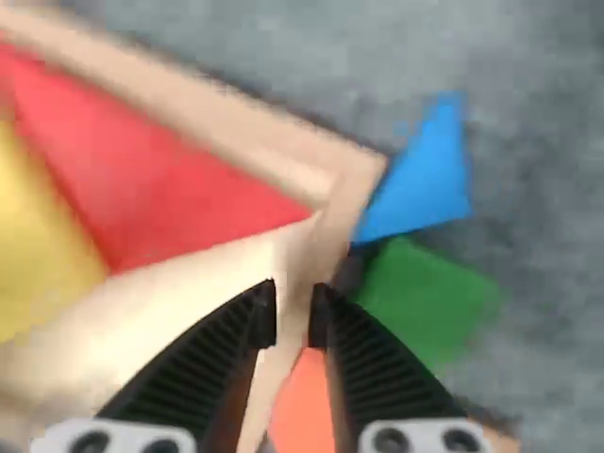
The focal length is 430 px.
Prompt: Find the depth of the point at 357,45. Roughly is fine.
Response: Looks like 11 cm.

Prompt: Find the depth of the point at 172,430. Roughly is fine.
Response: Looks like 7 cm.

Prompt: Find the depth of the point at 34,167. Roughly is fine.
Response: Looks like 12 cm.

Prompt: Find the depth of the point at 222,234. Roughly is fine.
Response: Looks like 12 cm.

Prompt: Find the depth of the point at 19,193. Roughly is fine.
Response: Looks like 12 cm.

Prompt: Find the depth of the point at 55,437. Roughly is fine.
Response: Looks like 7 cm.

